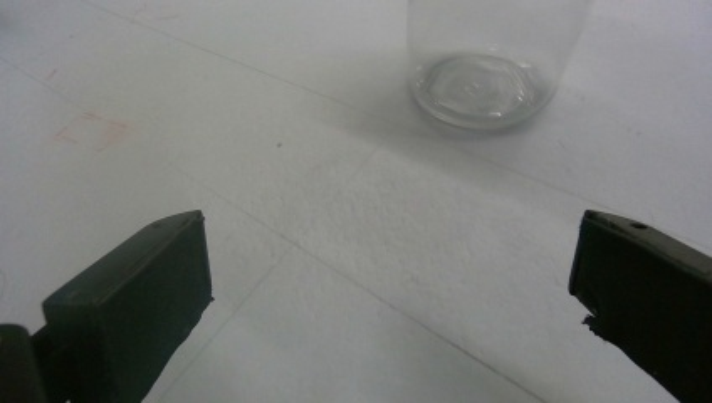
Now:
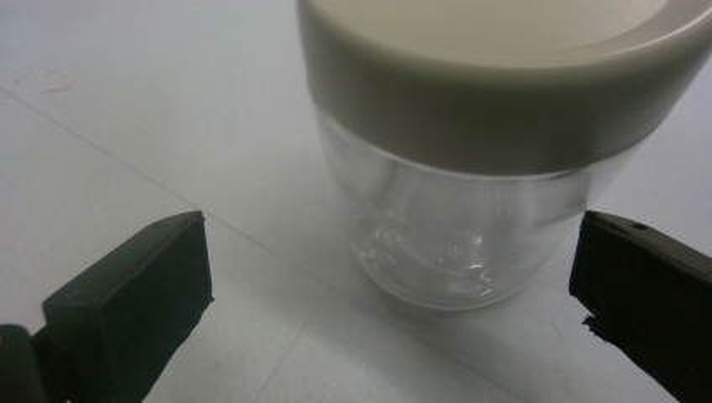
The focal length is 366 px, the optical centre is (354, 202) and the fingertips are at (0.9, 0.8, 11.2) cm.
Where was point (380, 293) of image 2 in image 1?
[431, 120]
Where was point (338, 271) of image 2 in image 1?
[399, 108]
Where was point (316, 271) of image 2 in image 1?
[383, 112]
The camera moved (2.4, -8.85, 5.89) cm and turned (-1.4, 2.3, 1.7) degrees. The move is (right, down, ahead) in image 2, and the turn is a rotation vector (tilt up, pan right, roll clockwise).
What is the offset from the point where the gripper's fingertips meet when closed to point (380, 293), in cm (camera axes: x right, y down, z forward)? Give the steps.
Same point in image 1: (431, 120)
Lens distortion: small
Without the rotation = (431, 120) rotated by (1.4, -2.3, -1.7) degrees = (414, 109)
Shift in y = 109 - 293 = -184 px
Pixels from centre = 109 - 202 = -93 px
Depth = (focal length * move down - pixels from centre * move ahead) / shift = (366 * (-8.85) - (-93) * 5.89) / (-184) = (-3239.1 - (-547.77)) / (-184) = -2691.33 / (-184) = 14.6 cm
Right of the camera = (x - centre x) * depth / focal length = (380 - 354) * 14.6 / 366 = 1.0 cm
Down from the camera = (y - centre y) * depth / focal length = (293 - 202) * 14.6 / 366 = 3.6 cm
Offset = (right, down, depth) - fingertips = (1.0, 3.6, 14.6) - (0.9, 0.8, 11.2) = (0.1, 2.8, 3.4) cm
If I closed now, would that point be between the fingertips? no
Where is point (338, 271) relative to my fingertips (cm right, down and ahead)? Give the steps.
Same point in image 1: (399, 108)
Lens distortion: small
Without the rotation = (399, 108) rotated by (1.4, -2.3, -1.7) degrees = (381, 98)
Shift in y = 98 - 271 = -173 px
Pixels from centre = 98 - 202 = -104 px
Depth = (focal length * move down - pixels from centre * move ahead) / shift = (366 * (-8.85) - (-104) * 5.89) / (-173) = (-3239.1 - (-612.56)) / (-173) = -2626.54 / (-173) = 15.2 cm
Right of the camera = (x - centre x) * depth / focal length = (338 - 354) * 15.2 / 366 = -0.7 cm
Down from the camera = (y - centre y) * depth / focal length = (271 - 202) * 15.2 / 366 = 2.9 cm
Offset = (right, down, depth) - fingertips = (-0.7, 2.9, 15.2) - (0.9, 0.8, 11.2) = (-1.6, 2.1, 4.0) cm
If I closed now, would that point be between the fingertips? no
